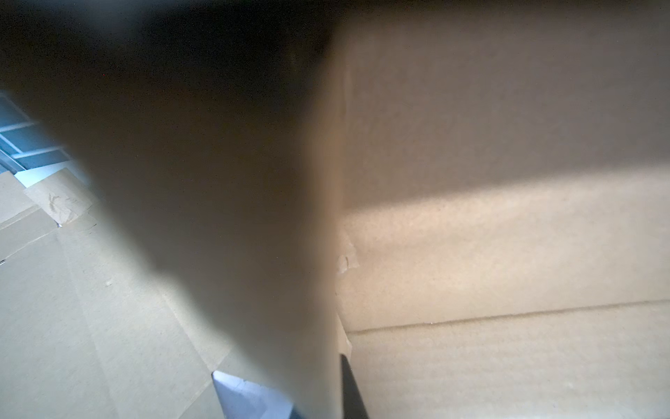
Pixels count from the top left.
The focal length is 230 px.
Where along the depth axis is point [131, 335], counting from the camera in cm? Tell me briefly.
In camera coordinates, point [131, 335] has a depth of 17.9 cm.
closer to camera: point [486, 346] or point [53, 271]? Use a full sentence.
Out of point [486, 346] and point [53, 271], closest to the camera is point [486, 346].
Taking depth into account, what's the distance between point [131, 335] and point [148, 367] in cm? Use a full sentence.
Measured point to point, point [131, 335] and point [148, 367] are 3.3 cm apart.
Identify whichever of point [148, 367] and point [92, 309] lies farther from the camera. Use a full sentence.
Depth comparison of point [148, 367] and point [92, 309]: the farther is point [92, 309].
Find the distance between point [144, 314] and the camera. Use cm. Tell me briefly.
The picture puts point [144, 314] at a depth of 18.8 cm.
